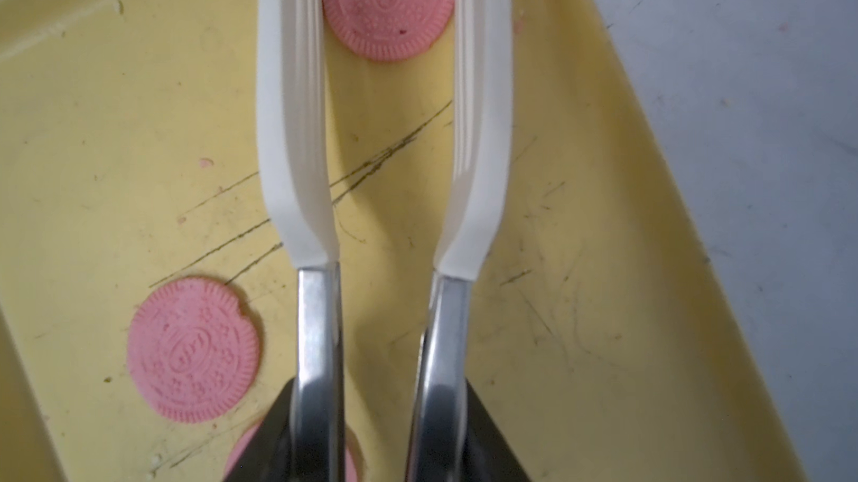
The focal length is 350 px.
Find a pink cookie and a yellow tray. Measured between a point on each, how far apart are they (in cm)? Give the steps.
Pink cookie: at (192, 339), depth ≈ 11.4 cm
Yellow tray: at (75, 99), depth ≈ 12.0 cm
Offset in the image plane ≈ 8.5 cm
Depth offset = 12.0 - 11.4 = 0.6 cm
Straight-line distance = √(offset in the image plane² + depth offset²) = √(8.5² + 0.6²) = 8.5 cm
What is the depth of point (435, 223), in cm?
11.5
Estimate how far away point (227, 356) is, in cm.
11.3
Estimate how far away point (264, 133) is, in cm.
6.3
